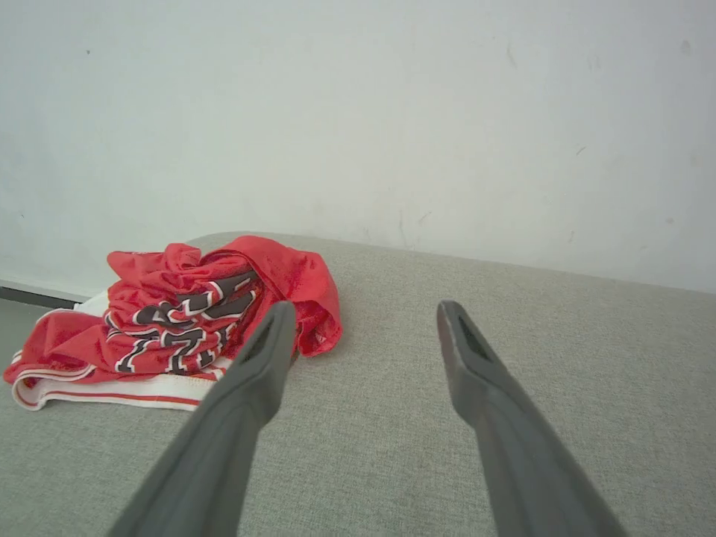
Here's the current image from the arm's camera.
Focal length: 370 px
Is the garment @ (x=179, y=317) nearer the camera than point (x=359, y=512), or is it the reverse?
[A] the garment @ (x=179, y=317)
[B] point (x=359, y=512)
[B] point (x=359, y=512)
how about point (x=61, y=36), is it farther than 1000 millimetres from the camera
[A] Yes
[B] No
[B] No
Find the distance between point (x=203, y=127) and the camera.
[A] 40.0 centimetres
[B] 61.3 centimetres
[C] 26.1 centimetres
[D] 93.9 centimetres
[B] 61.3 centimetres
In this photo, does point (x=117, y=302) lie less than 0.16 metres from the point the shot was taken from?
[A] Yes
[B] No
[B] No
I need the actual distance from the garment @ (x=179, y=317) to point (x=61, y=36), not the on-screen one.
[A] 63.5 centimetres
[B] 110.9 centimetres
[A] 63.5 centimetres
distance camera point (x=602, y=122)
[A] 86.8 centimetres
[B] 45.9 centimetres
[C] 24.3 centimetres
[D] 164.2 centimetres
[B] 45.9 centimetres
